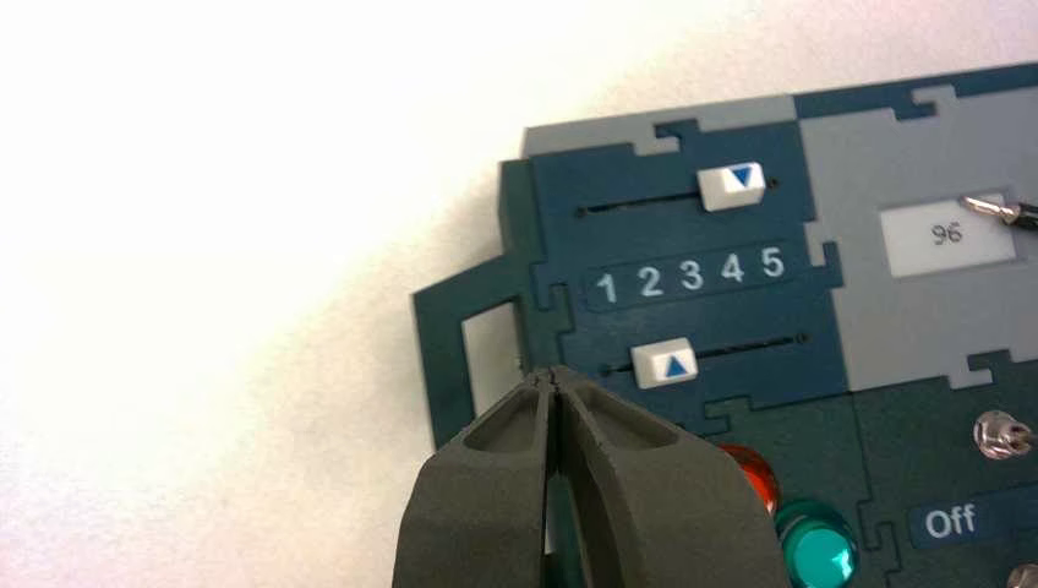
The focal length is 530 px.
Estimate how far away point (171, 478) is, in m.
0.256
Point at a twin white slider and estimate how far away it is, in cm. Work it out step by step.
Location: (732, 184)
Endpoints: (701, 192), (764, 180)
Apparent size = √((764 − 701)² + (192 − 180)²) = 64 px
Physical size ≈ 2.0 cm
Distance from the camera = focal length × physical size / apparent size = 530 × 2.0 / 64 = 16.6 cm
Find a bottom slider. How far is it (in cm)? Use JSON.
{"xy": [665, 363], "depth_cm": 16.8}
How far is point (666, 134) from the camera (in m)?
0.189
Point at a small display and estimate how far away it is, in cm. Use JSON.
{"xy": [945, 237], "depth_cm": 19.3}
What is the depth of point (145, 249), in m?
0.262
